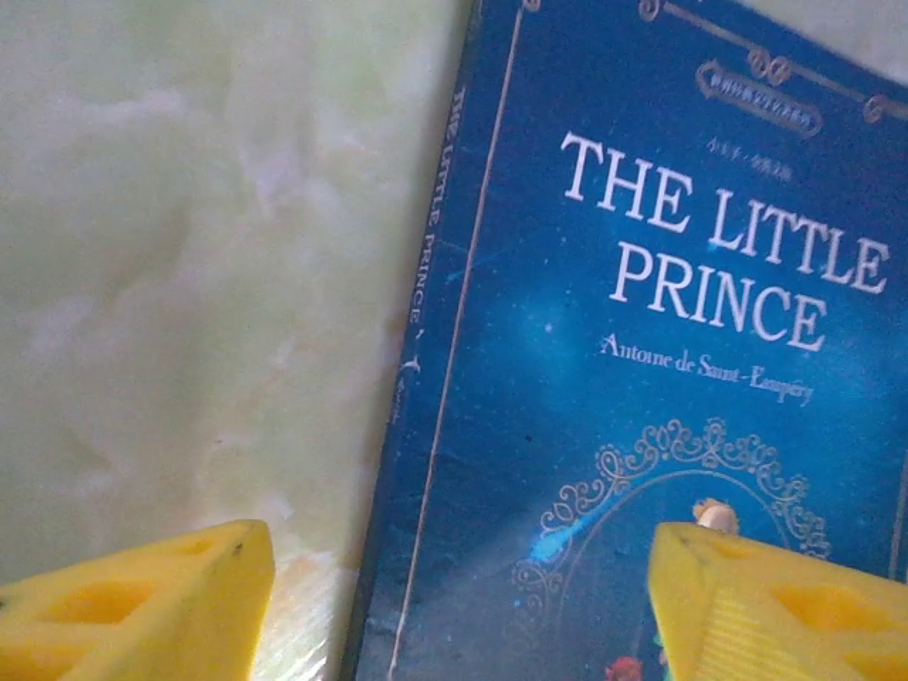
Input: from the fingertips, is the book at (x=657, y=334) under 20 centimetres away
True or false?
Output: true
